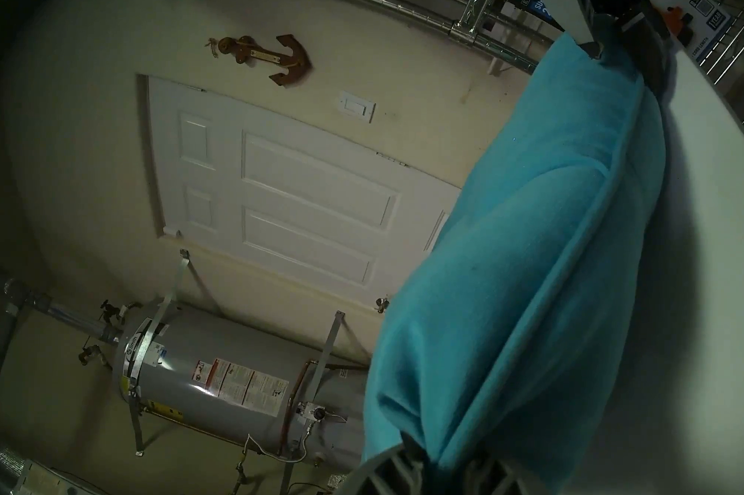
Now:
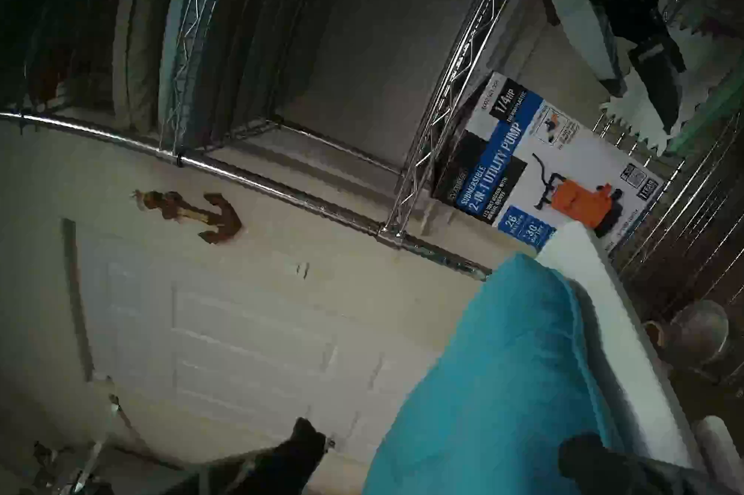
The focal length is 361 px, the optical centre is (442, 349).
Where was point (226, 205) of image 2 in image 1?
[297, 46]
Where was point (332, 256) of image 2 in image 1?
[398, 97]
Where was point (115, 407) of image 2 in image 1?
[185, 261]
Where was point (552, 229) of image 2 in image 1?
hidden
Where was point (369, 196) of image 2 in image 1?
[440, 33]
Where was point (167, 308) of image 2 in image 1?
[237, 157]
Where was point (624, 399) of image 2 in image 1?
[674, 97]
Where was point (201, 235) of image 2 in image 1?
[272, 77]
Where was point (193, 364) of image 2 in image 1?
[260, 216]
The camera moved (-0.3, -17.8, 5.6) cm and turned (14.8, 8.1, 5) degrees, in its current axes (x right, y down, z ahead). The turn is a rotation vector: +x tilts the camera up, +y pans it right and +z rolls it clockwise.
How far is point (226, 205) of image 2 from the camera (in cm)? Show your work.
Match in image 1: (297, 46)
Lens distortion: too large to triangulate
Estimated depth ~ 98.6 cm
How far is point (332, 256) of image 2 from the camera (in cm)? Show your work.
Match in image 1: (398, 97)
Lens distortion: too large to triangulate
Estimated depth ~ 111.0 cm
